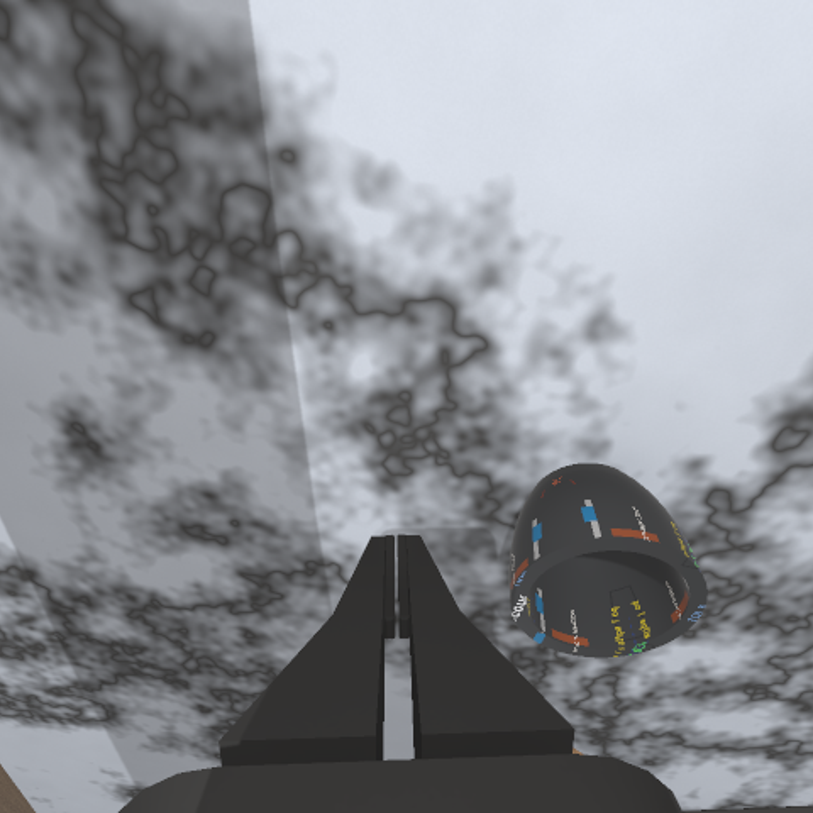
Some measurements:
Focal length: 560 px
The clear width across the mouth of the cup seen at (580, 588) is 1.9 inches.
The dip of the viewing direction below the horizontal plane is 55°.
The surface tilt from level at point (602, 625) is 87°.
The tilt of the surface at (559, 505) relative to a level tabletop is 82°.
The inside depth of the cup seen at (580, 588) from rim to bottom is 1.4 inches.
